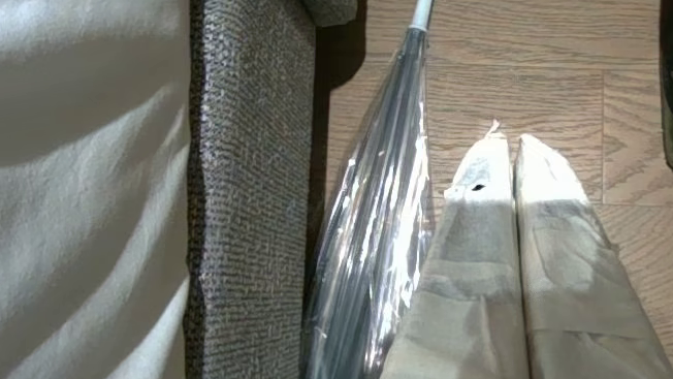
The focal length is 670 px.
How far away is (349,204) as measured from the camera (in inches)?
23.89

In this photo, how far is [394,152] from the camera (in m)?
0.61

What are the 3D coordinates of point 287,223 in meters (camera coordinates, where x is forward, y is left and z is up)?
(0.472, 0.032, -0.024)

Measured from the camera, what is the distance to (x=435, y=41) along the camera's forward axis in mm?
661

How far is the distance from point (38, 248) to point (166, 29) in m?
0.12

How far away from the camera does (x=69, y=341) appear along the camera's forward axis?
0.766 feet

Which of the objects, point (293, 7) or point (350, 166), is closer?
point (293, 7)

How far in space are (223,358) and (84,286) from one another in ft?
0.44

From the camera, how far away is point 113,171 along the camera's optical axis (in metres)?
0.26

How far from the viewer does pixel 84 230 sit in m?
0.24

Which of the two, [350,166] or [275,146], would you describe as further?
[350,166]

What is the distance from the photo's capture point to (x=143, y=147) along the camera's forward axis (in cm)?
28.2

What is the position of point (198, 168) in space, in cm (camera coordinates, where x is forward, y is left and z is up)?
(34.3, 6.6, 1.0)

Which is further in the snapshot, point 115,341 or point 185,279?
point 185,279

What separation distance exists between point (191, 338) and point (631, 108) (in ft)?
1.56

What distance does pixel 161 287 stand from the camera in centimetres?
29.7

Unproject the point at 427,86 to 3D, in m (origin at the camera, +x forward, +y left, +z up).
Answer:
(0.658, -0.091, 0.102)

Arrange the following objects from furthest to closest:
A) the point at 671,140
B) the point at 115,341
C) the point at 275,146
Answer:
the point at 671,140 > the point at 275,146 > the point at 115,341

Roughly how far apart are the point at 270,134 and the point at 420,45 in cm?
26.1

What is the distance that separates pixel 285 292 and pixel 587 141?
336mm

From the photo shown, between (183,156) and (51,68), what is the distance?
10.2cm

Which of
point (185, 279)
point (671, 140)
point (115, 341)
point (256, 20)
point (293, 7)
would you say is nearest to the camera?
point (115, 341)

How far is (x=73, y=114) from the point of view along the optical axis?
23.5 centimetres
